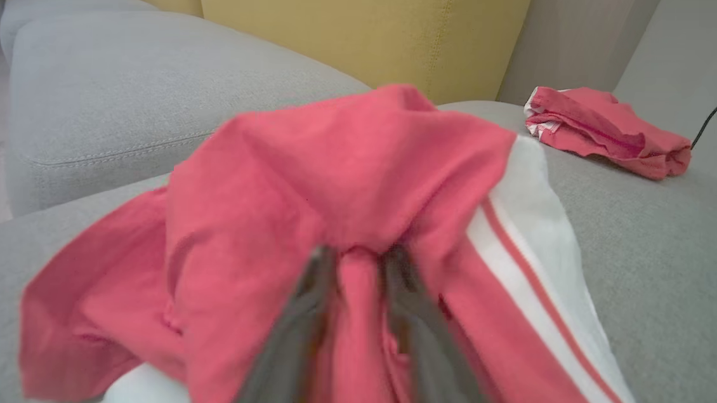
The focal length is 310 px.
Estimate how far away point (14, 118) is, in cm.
36.2
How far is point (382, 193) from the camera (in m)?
0.085
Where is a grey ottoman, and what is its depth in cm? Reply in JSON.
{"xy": [132, 80], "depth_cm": 41.9}
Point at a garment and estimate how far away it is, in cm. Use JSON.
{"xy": [580, 122], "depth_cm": 31.6}
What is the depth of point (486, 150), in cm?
9.3
